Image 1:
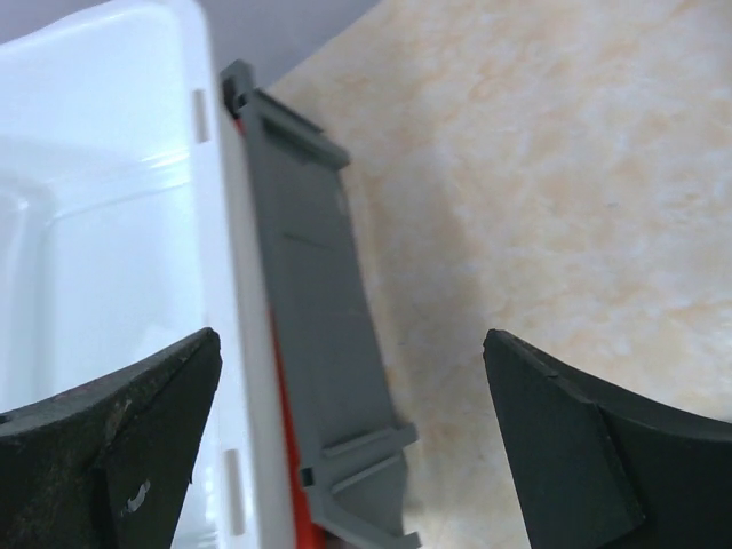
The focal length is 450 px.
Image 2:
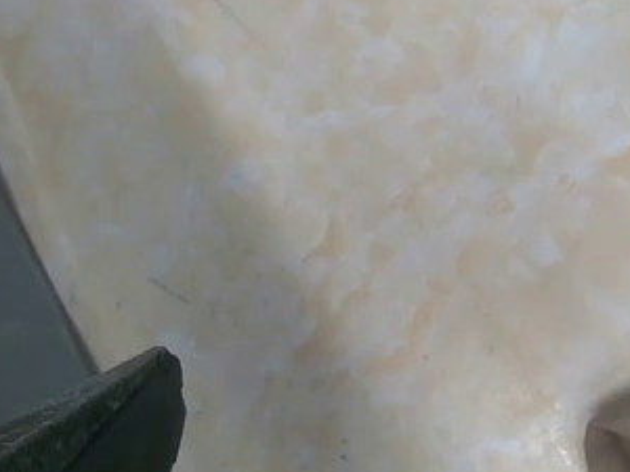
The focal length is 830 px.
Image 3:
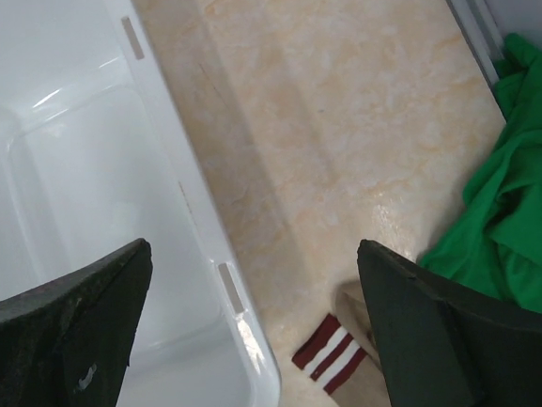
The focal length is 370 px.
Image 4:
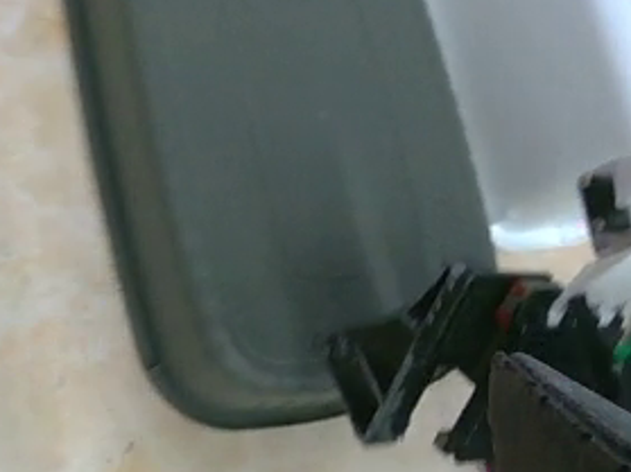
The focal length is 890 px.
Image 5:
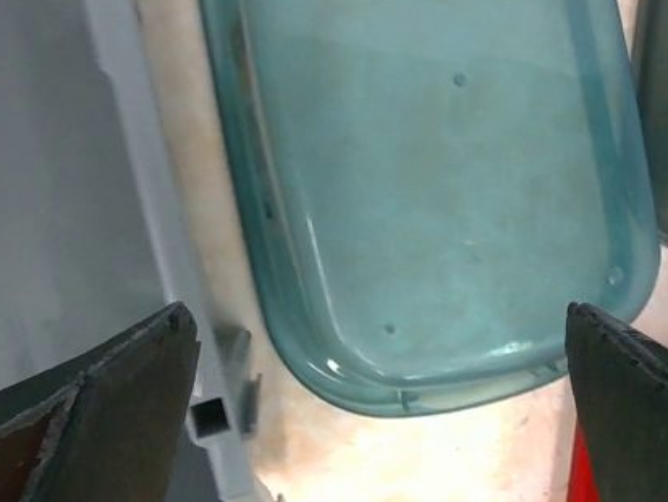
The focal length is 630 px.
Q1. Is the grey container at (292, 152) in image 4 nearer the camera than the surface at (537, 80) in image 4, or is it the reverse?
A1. the grey container at (292, 152) in image 4

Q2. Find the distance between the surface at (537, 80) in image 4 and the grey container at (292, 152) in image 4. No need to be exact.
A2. 20cm

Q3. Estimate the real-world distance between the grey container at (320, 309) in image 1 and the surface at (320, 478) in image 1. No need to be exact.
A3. 14cm

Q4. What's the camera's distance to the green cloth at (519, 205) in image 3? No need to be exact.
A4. 34cm

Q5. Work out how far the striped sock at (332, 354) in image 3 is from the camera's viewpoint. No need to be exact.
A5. 40cm

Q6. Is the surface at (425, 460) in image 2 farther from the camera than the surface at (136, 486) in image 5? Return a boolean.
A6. true

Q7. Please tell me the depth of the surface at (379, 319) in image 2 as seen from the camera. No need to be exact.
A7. 38cm

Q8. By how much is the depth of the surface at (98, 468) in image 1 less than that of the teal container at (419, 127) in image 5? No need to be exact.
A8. 32cm

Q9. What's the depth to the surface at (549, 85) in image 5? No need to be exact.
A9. 41cm

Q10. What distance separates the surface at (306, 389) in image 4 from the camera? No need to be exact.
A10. 49cm

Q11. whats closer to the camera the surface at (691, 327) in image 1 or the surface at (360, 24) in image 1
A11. the surface at (691, 327) in image 1

